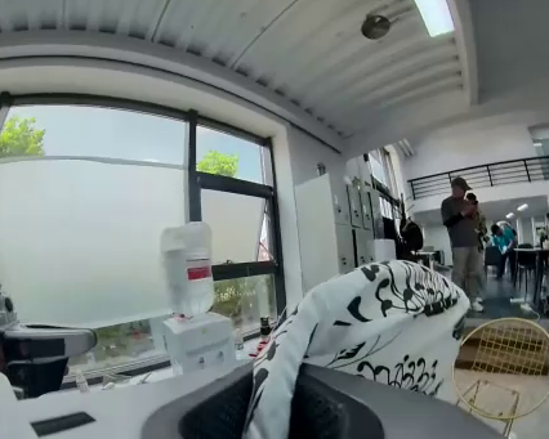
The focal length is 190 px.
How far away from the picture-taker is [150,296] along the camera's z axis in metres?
1.21

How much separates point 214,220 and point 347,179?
1.31m

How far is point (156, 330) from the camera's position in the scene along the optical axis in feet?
3.87

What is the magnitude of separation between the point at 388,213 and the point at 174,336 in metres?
5.56

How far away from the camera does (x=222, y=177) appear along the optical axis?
1.74 m

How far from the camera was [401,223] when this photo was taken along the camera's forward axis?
2.56m

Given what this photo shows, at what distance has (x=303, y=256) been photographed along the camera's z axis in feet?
5.75

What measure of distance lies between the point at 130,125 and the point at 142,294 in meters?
1.33

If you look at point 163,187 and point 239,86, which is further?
point 239,86

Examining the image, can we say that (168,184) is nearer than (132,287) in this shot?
No

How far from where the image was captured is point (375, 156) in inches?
191.38

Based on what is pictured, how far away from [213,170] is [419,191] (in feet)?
19.48

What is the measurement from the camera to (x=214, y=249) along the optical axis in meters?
1.65

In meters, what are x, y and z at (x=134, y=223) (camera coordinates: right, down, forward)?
(-1.009, -0.011, 1.253)

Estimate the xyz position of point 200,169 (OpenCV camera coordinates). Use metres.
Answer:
(-0.656, -0.465, 1.716)

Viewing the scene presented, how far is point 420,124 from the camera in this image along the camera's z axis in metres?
1.96

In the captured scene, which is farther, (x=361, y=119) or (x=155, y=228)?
(x=361, y=119)
